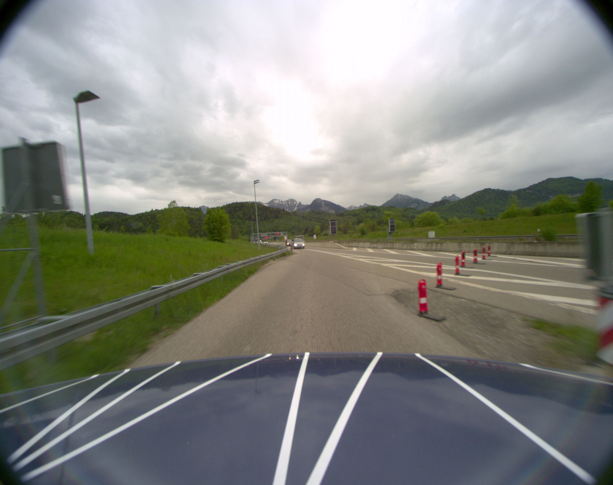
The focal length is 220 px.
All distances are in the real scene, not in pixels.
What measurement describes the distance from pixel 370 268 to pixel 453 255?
960 cm

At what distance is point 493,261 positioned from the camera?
40.7ft

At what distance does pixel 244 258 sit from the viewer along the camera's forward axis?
58.7ft

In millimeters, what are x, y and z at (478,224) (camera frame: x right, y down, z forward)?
(34757, -4139, 43739)

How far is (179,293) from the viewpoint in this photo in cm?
515

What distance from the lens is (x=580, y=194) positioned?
2828 centimetres

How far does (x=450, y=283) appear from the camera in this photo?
7.23 m

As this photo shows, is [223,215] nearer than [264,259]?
No

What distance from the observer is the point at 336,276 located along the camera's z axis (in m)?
9.77

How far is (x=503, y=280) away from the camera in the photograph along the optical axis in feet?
24.4

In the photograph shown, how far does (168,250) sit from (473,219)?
62.6m

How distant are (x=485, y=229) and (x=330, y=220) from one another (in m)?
28.2

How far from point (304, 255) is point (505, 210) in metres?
51.4

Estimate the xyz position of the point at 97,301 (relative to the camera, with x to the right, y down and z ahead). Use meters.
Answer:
(-4.96, 1.34, 5.08)

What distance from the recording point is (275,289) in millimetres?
7638

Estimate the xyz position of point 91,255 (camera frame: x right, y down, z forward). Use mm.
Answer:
(-7493, 371, 7457)

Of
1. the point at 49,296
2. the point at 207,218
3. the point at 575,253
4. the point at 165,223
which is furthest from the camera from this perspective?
the point at 165,223

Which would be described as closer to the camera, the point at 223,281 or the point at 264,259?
the point at 223,281

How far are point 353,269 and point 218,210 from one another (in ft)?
96.3

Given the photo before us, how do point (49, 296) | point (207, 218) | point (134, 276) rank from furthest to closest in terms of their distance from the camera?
point (207, 218) > point (134, 276) > point (49, 296)

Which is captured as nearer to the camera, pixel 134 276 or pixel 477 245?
pixel 134 276

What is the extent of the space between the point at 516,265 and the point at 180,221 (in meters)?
45.9

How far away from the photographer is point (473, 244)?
55.6 ft
